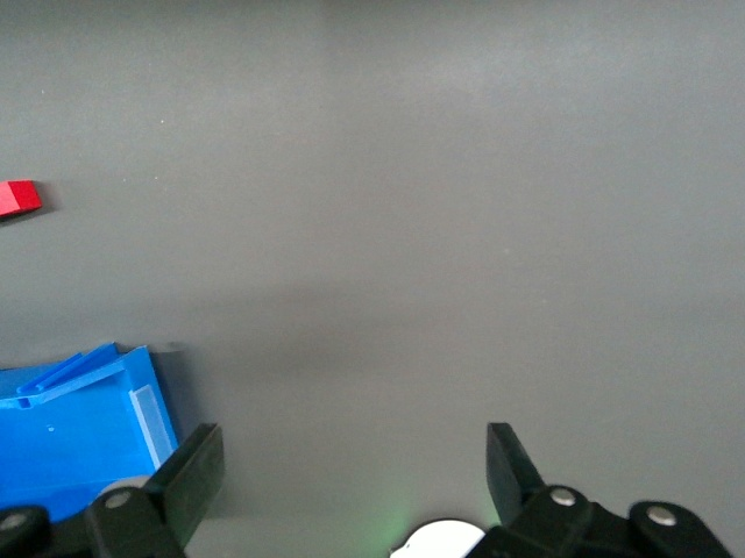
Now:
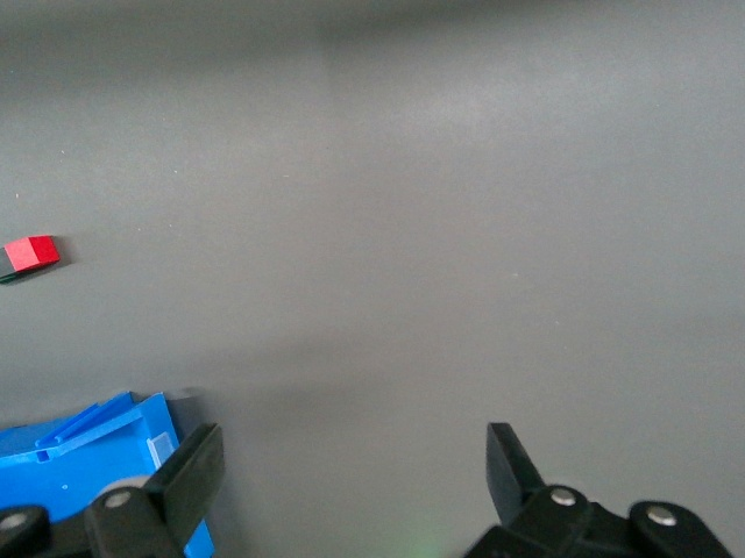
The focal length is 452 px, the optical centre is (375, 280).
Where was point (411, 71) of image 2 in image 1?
[414, 28]
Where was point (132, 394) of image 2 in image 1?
[116, 345]
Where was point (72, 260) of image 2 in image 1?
[55, 208]
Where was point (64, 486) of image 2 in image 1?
[50, 428]
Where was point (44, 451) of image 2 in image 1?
[26, 398]
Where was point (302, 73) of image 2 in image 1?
[298, 23]
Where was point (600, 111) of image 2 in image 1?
[609, 84]
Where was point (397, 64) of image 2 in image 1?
[400, 19]
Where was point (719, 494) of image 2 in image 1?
[683, 474]
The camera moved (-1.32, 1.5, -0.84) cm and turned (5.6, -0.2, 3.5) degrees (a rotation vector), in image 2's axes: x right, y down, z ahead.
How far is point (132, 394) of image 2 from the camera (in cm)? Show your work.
In image 1: (116, 345)
Lens distortion: small
Without the rotation = (116, 345) rotated by (-5.6, 0.2, -3.5) degrees = (119, 407)
Parallax in x = 119 - 132 = -13 px
Pixels from centre = 119 - 375 = -256 px
Depth = (focal length × move right - pixels from centre × move ahead) / parallax = (452 × (-1.32) - (-256) × (-0.84)) / (-13) = (-596.64 - 215.04) / (-13) = -811.68 / (-13) = 62.4 cm
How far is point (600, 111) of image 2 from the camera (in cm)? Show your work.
In image 1: (609, 84)
Lens distortion: small
Without the rotation = (609, 84) rotated by (-5.6, 0.2, -3.5) degrees = (591, 121)
Parallax in y = 121 - 111 = 10 px
Pixels from centre = 121 - 280 = -159 px
Depth = (focal length × move down - pixels from centre × move ahead) / parallax = (452 × 1.5 - (-159) × (-0.84)) / 10 = (678 - 133.56) / 10 = 544.44 / 10 = 54.4 cm
